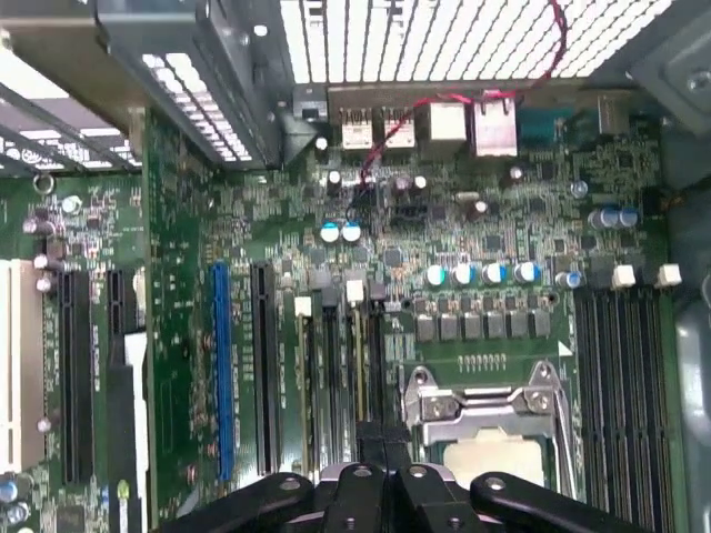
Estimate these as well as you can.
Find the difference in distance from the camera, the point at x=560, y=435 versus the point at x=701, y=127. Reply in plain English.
43 mm behind.
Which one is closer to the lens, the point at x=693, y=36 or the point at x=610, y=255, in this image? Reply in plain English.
The point at x=693, y=36 sits closer.
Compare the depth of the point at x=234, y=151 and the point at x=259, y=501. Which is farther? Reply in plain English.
It would be the point at x=234, y=151.
